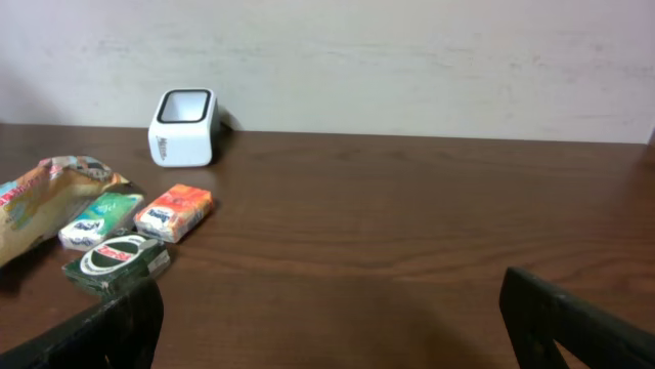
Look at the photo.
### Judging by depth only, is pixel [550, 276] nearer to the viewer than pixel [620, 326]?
No

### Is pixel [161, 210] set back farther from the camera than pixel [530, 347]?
Yes

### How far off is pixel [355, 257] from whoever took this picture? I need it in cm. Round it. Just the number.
34

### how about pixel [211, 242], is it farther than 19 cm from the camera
Yes

